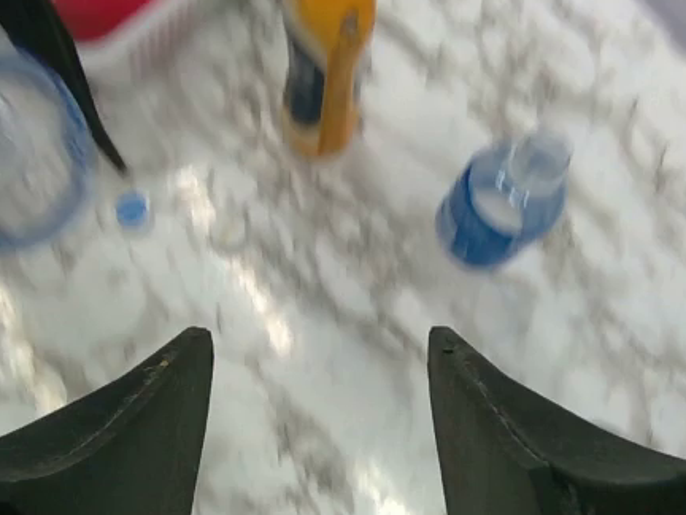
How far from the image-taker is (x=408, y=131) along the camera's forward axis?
0.54 meters

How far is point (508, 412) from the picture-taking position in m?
0.09

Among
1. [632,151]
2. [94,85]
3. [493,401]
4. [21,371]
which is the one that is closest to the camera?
[493,401]

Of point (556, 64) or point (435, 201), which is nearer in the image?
point (435, 201)

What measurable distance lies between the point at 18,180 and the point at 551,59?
1.726 feet

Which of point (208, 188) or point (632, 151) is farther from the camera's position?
point (632, 151)

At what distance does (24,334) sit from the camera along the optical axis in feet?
1.50

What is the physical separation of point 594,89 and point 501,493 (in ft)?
1.88

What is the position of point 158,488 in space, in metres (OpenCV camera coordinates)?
(-0.031, 0.039, 0.105)

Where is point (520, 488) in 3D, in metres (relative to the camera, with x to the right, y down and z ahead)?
(0.020, 0.026, 0.071)

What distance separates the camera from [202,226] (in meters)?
0.50

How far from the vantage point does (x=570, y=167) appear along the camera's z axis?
548 millimetres

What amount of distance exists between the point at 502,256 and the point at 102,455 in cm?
34.1

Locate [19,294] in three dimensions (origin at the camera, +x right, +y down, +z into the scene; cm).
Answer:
(-24.2, 2.8, 46.4)

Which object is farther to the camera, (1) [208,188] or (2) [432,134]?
(2) [432,134]

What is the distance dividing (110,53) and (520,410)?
45.7cm

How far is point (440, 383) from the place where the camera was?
12.7cm

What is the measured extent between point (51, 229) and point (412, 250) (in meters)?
0.34

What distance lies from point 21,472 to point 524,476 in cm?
5.6

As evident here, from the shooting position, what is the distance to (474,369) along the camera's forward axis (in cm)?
11.2

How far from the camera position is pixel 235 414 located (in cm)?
45.4

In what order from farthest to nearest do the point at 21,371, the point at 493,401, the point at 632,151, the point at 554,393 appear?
the point at 632,151
the point at 554,393
the point at 21,371
the point at 493,401

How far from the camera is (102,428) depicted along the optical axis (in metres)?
0.09
